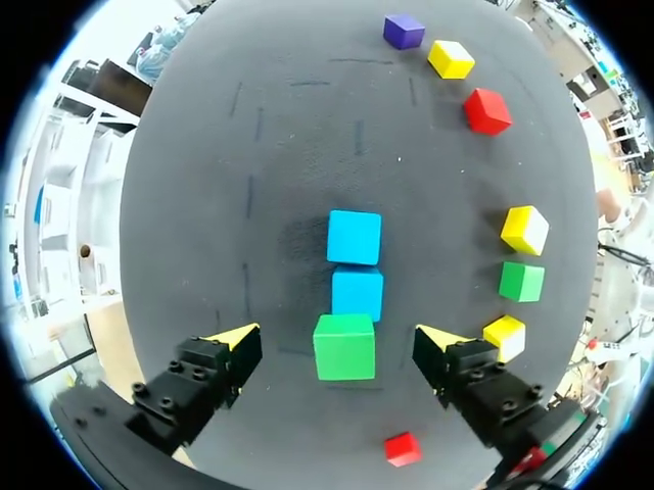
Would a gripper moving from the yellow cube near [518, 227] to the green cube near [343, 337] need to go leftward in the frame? Yes.
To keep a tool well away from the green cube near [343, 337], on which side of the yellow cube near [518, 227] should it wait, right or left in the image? Right.
